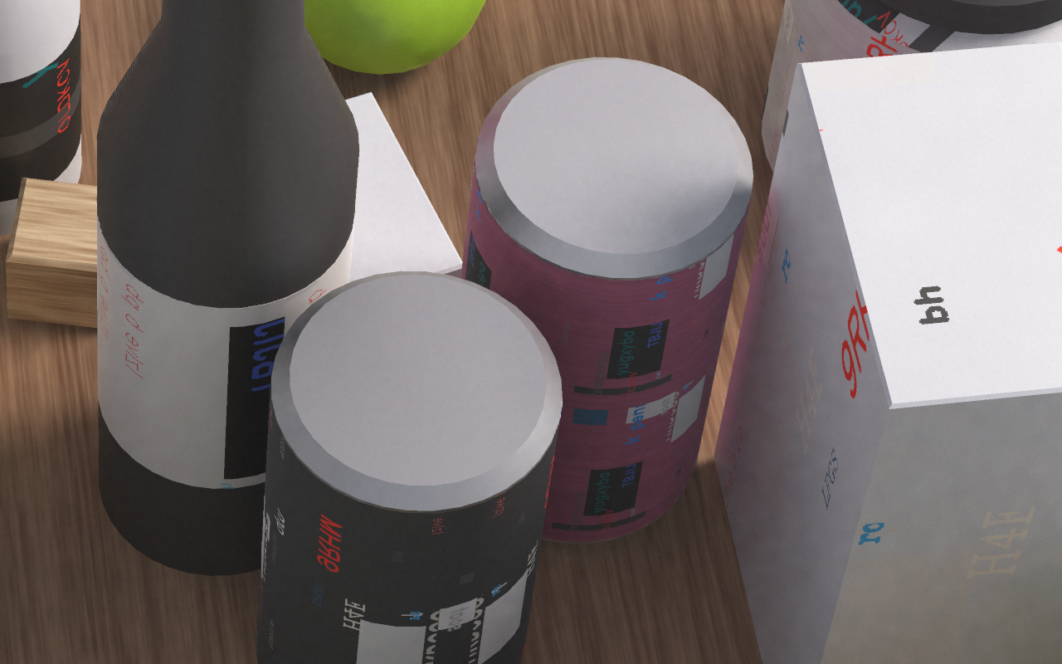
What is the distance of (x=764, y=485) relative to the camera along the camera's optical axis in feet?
3.340

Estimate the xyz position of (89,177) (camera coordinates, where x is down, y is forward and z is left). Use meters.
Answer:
(-0.042, 1.112, 0.119)

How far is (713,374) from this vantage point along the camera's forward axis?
3.380 feet

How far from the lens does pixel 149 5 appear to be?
114.8 centimetres

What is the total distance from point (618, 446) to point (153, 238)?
0.144 metres

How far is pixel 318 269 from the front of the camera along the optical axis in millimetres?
953

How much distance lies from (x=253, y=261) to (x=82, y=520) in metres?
0.139

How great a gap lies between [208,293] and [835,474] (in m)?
0.149

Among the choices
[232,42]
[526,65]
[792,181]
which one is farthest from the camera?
[526,65]

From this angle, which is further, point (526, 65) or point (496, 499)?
point (526, 65)

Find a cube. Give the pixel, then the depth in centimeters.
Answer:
(53, 254), 106.2 centimeters

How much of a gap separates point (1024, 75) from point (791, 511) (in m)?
0.122

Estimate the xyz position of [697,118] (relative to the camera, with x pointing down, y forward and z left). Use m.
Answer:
(-0.051, 0.984, -0.039)

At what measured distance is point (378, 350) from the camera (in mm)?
937

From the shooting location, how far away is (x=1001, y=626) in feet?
3.203

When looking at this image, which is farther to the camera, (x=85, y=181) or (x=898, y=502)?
(x=85, y=181)

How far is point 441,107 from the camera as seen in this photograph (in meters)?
1.136

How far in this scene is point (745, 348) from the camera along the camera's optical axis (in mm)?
1025
